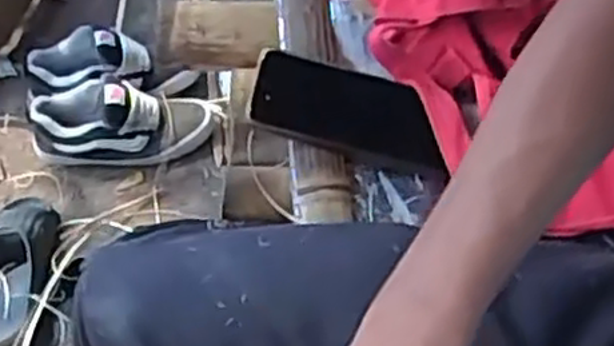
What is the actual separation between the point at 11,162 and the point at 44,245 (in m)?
0.217

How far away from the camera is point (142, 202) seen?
127.9cm

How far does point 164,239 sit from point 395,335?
0.823 ft

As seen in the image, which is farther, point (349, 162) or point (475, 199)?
point (349, 162)

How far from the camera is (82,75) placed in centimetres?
133.3

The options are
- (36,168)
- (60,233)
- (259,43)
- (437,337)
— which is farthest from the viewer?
(36,168)

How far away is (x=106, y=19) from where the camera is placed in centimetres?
165.8

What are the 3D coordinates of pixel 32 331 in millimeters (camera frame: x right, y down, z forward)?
(-351, 203, 1113)

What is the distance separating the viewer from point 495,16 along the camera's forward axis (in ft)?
2.394

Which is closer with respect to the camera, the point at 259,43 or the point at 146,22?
the point at 259,43

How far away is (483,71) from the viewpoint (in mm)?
724

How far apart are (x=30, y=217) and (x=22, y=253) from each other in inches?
2.49

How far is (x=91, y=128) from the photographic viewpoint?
1.275 meters

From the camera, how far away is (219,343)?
0.555m

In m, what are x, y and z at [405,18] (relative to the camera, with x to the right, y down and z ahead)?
(0.079, -0.126, 0.740)

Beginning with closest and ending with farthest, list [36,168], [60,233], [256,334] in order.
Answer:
[256,334]
[60,233]
[36,168]

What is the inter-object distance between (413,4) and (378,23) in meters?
0.031

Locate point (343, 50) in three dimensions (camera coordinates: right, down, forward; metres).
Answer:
(0.031, -0.104, 0.763)

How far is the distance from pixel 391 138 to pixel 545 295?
201 mm

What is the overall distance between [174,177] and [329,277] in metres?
0.800

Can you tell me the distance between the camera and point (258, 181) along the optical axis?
0.697 meters

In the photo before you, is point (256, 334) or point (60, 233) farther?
point (60, 233)

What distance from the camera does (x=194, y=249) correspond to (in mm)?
591
